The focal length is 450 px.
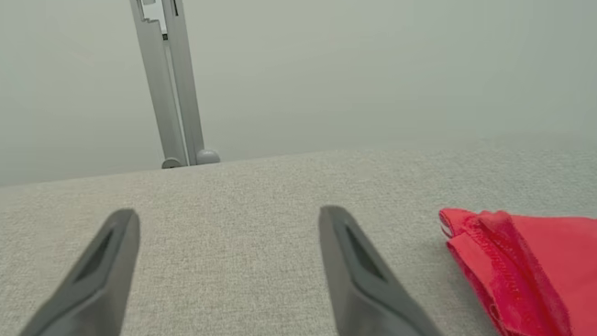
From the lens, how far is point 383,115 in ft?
2.307

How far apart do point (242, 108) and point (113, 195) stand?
0.338 m

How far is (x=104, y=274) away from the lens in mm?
81

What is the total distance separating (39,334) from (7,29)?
0.685m

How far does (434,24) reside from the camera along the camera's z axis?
0.650 meters

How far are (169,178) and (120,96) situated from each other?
0.314 m

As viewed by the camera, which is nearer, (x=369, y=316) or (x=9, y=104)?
(x=369, y=316)

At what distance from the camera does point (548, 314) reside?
0.732 ft

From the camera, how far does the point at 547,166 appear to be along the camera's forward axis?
0.422 m

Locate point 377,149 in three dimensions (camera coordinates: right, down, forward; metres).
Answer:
(0.073, -0.017, 0.455)

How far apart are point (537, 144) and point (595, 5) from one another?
0.993 feet

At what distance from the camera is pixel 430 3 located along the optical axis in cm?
63.7

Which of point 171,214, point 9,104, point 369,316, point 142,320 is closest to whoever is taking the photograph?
point 369,316

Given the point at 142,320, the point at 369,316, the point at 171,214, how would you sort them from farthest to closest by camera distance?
1. the point at 171,214
2. the point at 142,320
3. the point at 369,316

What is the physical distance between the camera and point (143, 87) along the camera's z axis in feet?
2.152

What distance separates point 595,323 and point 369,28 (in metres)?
0.501

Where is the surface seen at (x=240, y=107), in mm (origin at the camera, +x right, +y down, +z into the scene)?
(-90, -92, 693)

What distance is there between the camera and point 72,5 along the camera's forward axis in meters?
0.590

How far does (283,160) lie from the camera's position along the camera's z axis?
1.424 ft

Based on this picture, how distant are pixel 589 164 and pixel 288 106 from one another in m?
0.384

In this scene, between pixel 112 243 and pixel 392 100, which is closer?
pixel 112 243

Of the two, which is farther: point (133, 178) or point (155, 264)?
point (133, 178)

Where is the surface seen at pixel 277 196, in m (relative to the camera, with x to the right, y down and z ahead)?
(-0.018, 0.024, 0.379)
